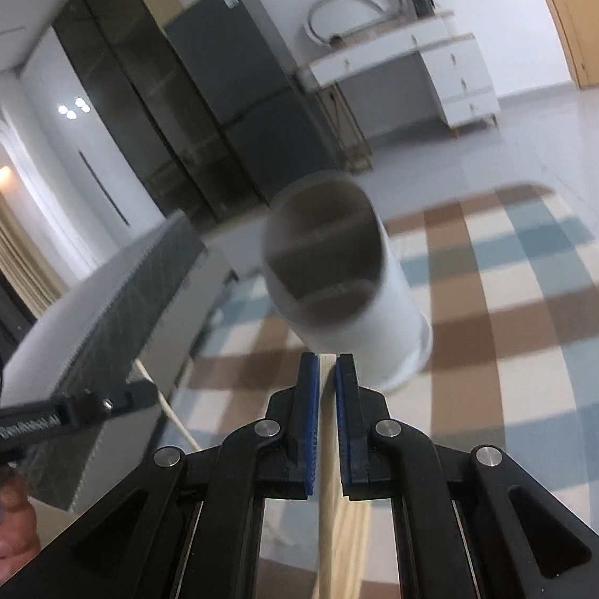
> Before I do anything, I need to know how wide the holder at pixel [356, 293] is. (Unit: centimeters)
10.4
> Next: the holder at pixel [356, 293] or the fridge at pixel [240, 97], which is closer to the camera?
holder
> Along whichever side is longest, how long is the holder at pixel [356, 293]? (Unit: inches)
8.3
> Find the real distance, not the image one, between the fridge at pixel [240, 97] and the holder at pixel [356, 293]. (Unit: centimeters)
169.7
